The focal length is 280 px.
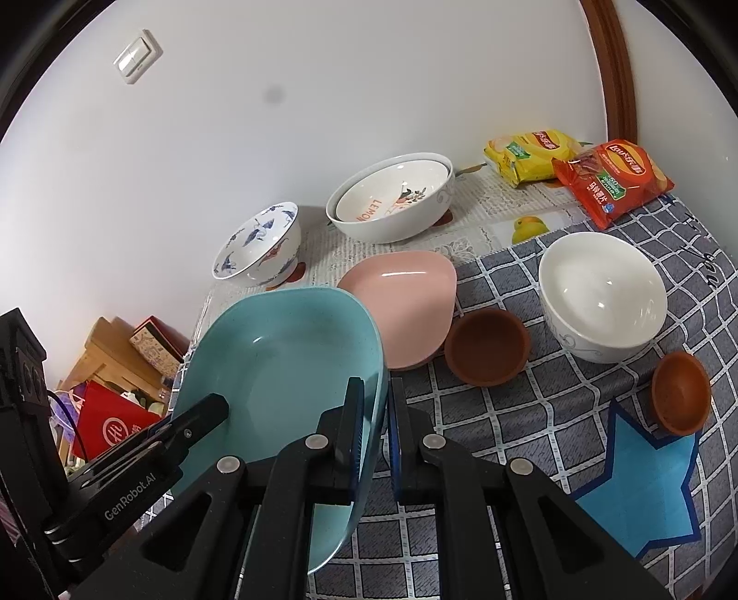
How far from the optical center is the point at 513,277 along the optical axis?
276mm

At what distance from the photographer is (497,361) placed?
8.69 inches

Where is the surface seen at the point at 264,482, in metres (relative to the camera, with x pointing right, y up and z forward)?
(-0.030, -0.046, 0.063)

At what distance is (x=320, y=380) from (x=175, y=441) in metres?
0.087

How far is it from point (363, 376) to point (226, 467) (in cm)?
8.2

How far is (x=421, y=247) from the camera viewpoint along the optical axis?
1.176 ft

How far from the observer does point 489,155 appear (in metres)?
0.390

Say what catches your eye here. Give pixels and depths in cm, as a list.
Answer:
- pink plate (406, 300): 31.2 cm
- white bowl (599, 295): 20.2 cm

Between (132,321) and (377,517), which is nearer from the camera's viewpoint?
(377,517)

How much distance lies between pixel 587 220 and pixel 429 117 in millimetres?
304

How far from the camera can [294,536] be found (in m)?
0.043

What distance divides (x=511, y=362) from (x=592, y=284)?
11.3 cm

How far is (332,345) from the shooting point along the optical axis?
15.1 cm

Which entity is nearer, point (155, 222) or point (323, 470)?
point (323, 470)

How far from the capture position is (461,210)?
0.385m

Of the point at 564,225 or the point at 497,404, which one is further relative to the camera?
the point at 564,225

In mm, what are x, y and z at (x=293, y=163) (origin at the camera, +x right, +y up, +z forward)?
(-145, 267, 438)

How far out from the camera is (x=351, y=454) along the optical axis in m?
0.075
